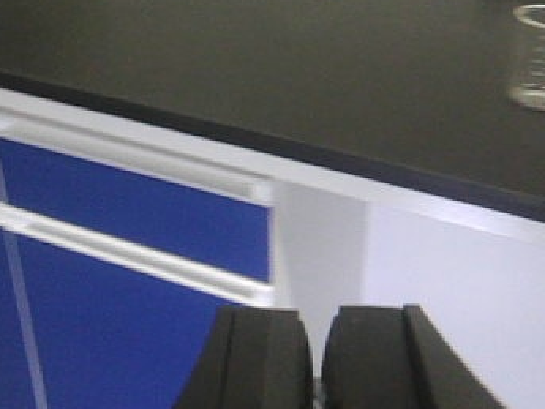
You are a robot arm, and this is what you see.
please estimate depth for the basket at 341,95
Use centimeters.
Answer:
not in view
